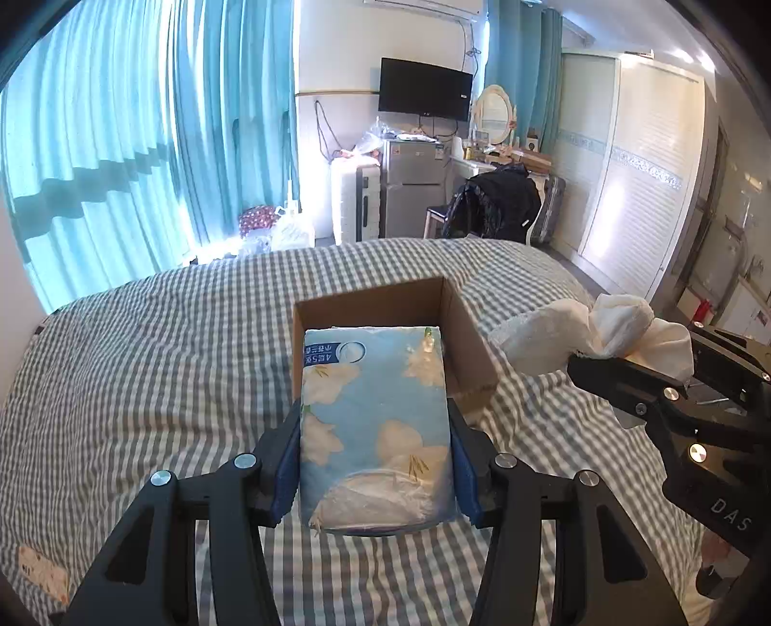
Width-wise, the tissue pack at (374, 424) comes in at 0.050 metres.
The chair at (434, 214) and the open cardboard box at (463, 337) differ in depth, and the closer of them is the open cardboard box.
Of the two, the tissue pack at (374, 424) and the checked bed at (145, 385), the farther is the checked bed.
